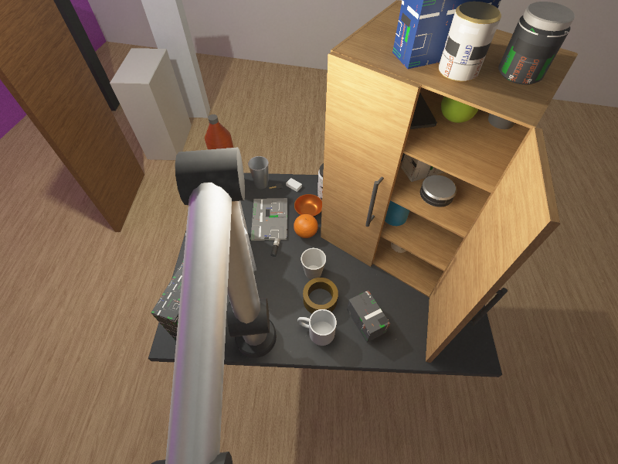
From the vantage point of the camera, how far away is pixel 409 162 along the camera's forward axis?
3.134 feet

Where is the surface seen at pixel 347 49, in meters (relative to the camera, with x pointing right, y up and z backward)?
(0.078, 0.372, -0.747)

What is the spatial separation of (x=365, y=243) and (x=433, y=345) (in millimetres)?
347

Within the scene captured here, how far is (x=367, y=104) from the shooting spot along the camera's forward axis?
2.509ft

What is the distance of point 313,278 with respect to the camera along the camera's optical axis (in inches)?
45.99

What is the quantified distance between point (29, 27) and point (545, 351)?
293.7cm

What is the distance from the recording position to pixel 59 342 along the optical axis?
1975 mm

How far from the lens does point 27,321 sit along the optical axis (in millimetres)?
2046

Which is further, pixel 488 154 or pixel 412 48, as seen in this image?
pixel 488 154

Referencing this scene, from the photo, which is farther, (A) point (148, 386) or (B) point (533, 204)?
(A) point (148, 386)

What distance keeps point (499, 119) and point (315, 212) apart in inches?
26.46

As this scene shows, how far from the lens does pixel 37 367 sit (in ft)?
6.234

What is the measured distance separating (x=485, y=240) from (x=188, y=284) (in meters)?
0.567

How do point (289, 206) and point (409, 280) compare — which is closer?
point (409, 280)

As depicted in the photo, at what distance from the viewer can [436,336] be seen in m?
0.964

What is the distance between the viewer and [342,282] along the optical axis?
1171 mm

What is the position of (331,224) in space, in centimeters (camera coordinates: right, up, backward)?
(7.3, 2.4, -117.1)
